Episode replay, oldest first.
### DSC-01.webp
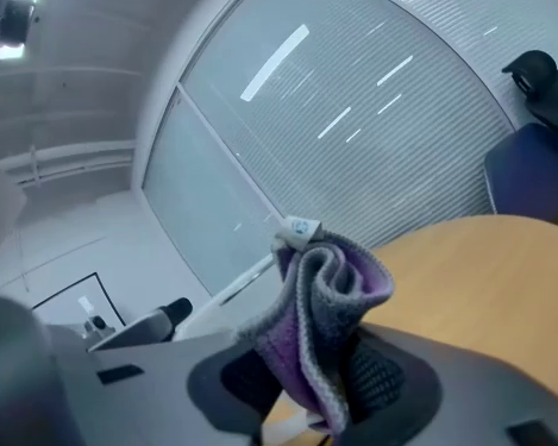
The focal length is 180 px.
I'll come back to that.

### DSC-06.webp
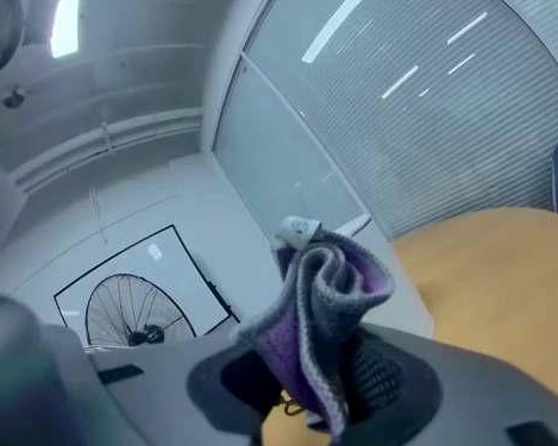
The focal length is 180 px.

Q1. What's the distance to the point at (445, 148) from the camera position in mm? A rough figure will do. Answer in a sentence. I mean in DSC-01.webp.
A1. It's 472 mm away.

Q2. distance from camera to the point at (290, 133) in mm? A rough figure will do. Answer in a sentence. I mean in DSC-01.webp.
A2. The point at (290, 133) sits about 798 mm away.

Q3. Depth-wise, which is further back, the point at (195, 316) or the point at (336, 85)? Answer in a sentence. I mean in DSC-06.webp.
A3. The point at (195, 316), it's more distant.

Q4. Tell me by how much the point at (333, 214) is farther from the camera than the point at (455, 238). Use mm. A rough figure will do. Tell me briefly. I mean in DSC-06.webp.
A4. Roughly 675 mm.

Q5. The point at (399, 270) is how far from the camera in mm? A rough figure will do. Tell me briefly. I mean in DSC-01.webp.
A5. Looks like 440 mm.

